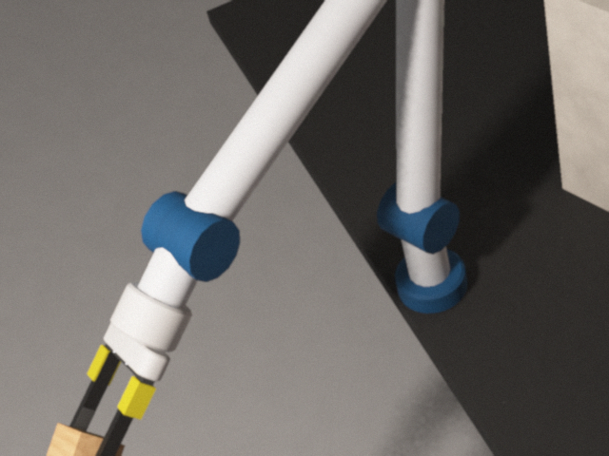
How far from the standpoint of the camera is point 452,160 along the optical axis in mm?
1929

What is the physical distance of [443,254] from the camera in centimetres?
170.6

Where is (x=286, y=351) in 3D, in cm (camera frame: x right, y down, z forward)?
(-3.3, 23.3, 255.0)

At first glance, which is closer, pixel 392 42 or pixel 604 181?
pixel 604 181

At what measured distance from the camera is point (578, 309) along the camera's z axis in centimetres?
170.0

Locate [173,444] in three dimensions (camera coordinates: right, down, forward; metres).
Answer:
(-0.238, 0.394, 2.456)

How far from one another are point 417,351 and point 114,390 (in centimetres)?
58.1

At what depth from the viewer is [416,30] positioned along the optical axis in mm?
1490

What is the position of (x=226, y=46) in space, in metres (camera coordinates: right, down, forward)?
(-0.129, -0.303, 2.244)

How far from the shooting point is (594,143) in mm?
1728

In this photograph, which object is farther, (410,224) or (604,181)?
(604,181)

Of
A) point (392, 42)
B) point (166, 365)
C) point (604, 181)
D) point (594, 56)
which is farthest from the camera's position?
point (392, 42)

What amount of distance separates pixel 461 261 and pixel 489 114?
1.043 ft

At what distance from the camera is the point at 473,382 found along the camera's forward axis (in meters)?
1.657

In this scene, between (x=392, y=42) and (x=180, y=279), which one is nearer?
(x=180, y=279)

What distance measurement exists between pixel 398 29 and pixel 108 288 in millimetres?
1394

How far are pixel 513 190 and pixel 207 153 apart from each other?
1.230 m

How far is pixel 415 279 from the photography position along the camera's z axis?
173.1 centimetres

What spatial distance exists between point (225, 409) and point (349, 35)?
123.1 cm

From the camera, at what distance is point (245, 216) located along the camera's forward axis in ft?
9.256

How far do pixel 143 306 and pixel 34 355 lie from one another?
54.47 inches

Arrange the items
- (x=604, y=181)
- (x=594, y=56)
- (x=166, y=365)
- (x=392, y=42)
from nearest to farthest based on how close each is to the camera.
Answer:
(x=166, y=365)
(x=594, y=56)
(x=604, y=181)
(x=392, y=42)

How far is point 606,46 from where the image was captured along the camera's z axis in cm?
158.6
